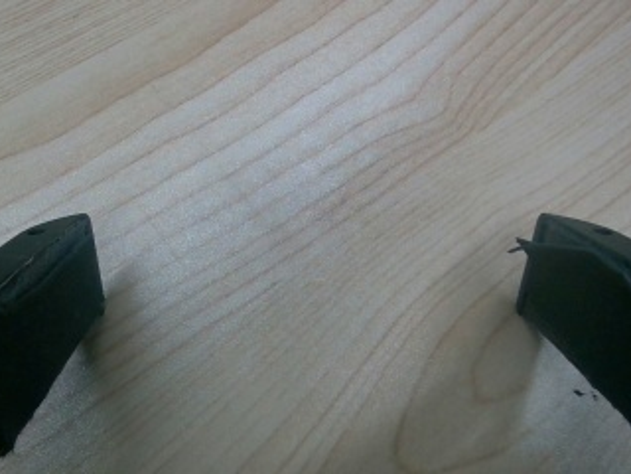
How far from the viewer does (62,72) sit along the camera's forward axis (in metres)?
0.115

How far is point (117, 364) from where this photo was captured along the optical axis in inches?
3.53

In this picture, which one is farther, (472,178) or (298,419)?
(472,178)

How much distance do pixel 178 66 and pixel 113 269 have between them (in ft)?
0.202

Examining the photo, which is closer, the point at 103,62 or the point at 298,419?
the point at 298,419

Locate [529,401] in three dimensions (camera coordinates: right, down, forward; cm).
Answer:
(4.6, 3.5, 9.6)

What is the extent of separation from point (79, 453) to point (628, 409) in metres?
0.099

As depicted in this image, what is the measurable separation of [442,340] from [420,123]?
0.190 ft

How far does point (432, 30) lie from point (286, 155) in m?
0.063

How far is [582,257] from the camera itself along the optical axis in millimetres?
74

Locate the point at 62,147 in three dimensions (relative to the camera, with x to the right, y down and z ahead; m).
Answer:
(-0.067, -0.024, 0.107)

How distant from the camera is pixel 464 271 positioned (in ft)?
0.345

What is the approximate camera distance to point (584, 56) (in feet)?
0.437

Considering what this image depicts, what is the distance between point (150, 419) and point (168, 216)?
0.152 ft

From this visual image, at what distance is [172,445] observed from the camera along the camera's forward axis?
0.085 meters

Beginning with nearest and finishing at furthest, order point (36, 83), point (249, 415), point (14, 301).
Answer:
1. point (14, 301)
2. point (249, 415)
3. point (36, 83)

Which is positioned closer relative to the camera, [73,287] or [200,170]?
[73,287]

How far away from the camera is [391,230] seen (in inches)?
4.21

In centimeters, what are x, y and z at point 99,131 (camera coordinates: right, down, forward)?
(-5.8, -2.8, 10.9)

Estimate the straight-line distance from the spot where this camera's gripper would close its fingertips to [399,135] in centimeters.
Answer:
3.7

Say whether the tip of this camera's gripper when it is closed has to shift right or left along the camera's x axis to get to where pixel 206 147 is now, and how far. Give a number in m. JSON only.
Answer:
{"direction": "left", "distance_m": 0.029}

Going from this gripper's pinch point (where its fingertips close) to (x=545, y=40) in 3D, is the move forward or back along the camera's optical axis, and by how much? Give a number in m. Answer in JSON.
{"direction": "forward", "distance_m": 0.022}

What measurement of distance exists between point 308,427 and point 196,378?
1.02 inches

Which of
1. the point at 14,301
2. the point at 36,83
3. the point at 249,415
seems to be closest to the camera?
the point at 14,301

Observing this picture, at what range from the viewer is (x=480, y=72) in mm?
128

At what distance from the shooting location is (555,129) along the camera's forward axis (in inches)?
4.83

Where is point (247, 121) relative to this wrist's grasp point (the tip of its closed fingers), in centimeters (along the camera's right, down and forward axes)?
(-1.8, -3.3, 0.3)
